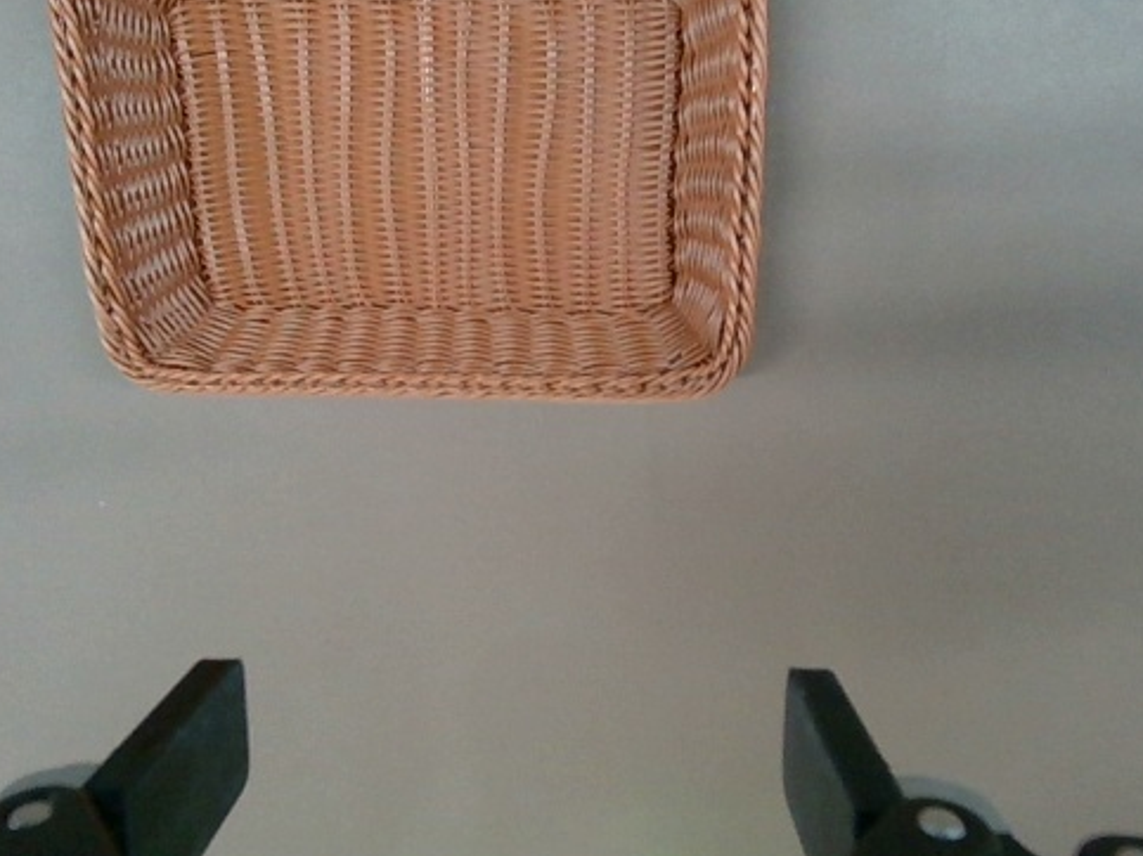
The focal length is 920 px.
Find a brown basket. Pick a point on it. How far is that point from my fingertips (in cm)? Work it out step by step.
Where the fingertips would meet: pixel (517, 718), depth ≈ 16.4 cm
Brown basket: pixel (408, 143), depth ≈ 50.7 cm
Forward = object depth − fingertip depth = 50.7 − 16.4 = 34.3 cm
Right of the fingertips ≈ -8.2 cm
Down from the fingertips ≈ -18.9 cm
Straight-line distance = √(forward² + right² + down²) = √(34.3² + (-8.2)² + (-18.9)²) = 40.0 cm
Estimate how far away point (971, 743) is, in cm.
61.2
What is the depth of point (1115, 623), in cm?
58.6
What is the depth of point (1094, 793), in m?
0.621
